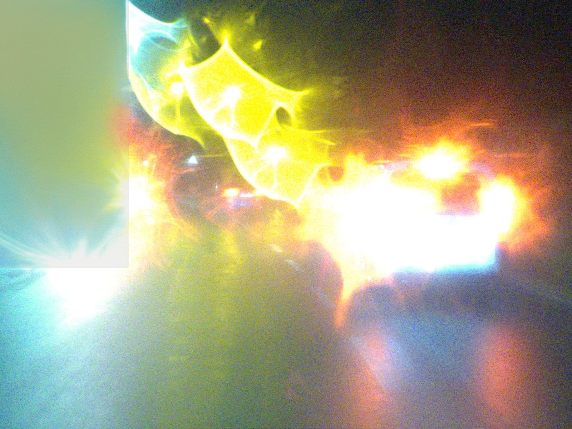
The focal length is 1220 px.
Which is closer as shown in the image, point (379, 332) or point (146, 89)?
point (379, 332)

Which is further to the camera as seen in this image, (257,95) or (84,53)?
(257,95)

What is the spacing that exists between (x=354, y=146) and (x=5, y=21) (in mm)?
9690

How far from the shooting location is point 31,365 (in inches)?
414

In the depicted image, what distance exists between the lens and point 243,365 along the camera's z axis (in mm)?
10579

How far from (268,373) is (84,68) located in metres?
45.5

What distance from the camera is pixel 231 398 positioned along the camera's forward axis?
8.76 metres

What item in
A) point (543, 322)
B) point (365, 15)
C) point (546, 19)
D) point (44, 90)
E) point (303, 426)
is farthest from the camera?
point (365, 15)

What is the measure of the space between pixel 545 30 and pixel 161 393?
2802 centimetres

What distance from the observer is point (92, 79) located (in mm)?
53976

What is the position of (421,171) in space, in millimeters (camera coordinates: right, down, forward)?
(1603, -504, 14497)

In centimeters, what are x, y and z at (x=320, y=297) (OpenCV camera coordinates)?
(40, 98, 1445)

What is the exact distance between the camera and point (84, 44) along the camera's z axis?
53.8 meters

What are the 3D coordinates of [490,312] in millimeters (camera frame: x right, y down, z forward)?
(2413, 1147, 14487)

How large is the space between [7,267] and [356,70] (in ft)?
142

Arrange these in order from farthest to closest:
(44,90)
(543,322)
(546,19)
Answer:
(44,90) → (546,19) → (543,322)

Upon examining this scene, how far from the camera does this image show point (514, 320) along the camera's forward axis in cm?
1440

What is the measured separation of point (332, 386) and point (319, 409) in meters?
1.10

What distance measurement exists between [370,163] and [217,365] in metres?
4.57

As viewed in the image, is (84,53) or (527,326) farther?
(84,53)

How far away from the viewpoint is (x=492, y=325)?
14432 mm

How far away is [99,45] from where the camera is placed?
53879 mm

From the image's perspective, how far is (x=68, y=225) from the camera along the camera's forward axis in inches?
2127
